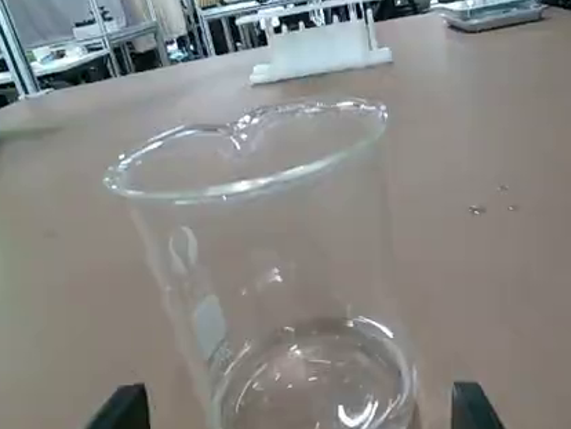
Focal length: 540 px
From the camera, how far is the spot at pixel column 2, row 380?
a. 0.43 m
b. 0.25 m
b.

From the camera, how far is the spot at pixel column 471, row 388?
a. 0.13 m
b. 0.07 m
c. 0.50 m
d. 0.26 m
a.

From the camera, how far is the spot at pixel column 327, row 18?
a. 0.81 m
b. 0.38 m
a.

From the camera, how far is the spot at pixel column 322, row 261?
a. 0.04 m
b. 0.09 m
c. 0.02 m
d. 0.18 m
d.

From the camera, how far is the spot at pixel column 312, row 391?
a. 0.04 m
b. 0.08 m
c. 0.18 m
c.

From the camera, how far is the spot at pixel column 164, row 304?
a. 0.14 m
b. 0.28 m
b.

For this image, determine the depth of the spot at pixel column 375, row 341.
a. 0.67 m
b. 0.36 m
c. 0.19 m
d. 1.25 m
c.

